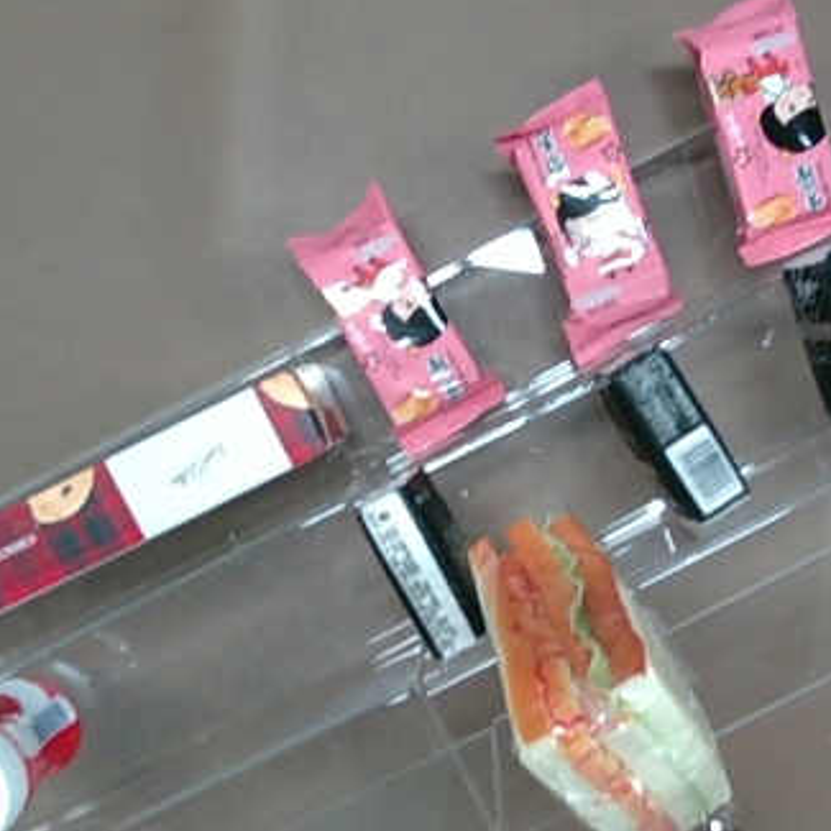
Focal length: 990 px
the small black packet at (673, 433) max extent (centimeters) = 7.3
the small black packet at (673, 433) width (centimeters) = 3.2
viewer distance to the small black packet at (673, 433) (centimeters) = 40.1
